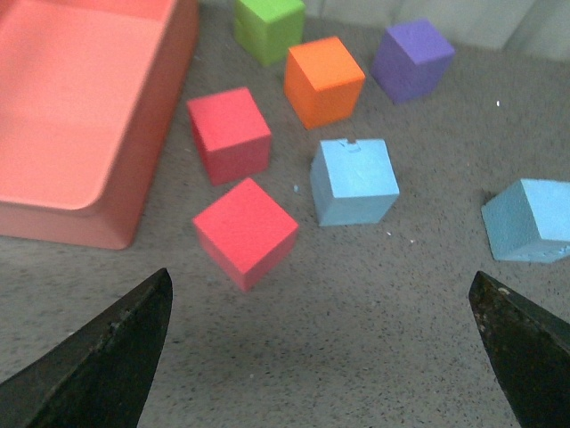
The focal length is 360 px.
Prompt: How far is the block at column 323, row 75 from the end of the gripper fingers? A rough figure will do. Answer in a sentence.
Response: The block at column 323, row 75 lies roughly 302 mm from the fingertips.

